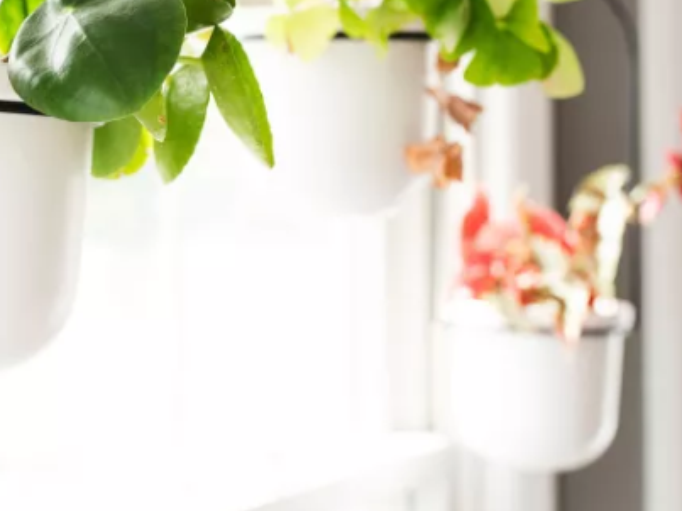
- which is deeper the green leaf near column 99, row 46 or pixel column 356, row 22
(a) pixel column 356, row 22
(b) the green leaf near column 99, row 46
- a
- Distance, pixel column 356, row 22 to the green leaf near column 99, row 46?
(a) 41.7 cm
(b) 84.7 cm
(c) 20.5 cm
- a
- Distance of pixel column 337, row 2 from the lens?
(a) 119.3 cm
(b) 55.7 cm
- a
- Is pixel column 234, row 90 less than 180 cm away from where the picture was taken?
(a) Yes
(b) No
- a
